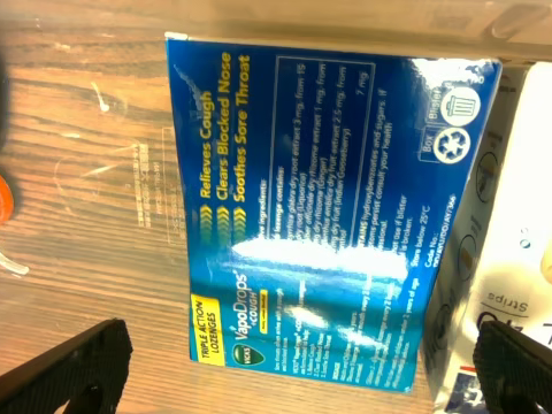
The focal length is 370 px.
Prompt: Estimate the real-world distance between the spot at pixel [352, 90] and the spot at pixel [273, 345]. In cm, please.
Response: 8.4

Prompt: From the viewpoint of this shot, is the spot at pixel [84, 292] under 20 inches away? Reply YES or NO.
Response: YES.

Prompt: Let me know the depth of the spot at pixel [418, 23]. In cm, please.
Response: 11.9

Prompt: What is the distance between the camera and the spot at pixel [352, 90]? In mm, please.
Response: 92

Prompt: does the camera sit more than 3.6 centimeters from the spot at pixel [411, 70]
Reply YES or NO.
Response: YES.

